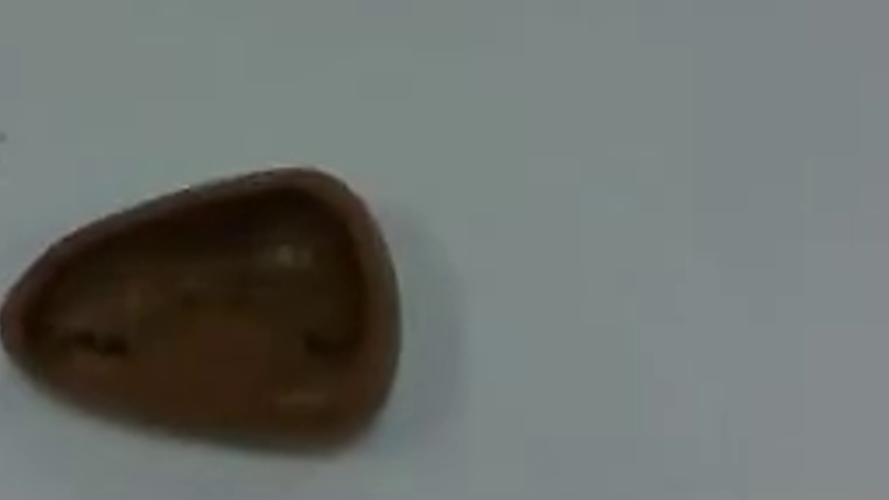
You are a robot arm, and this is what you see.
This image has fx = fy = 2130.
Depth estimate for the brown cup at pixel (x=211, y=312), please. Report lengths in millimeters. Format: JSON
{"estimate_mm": 513}
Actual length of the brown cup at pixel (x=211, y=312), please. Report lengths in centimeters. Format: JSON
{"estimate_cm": 9.4}
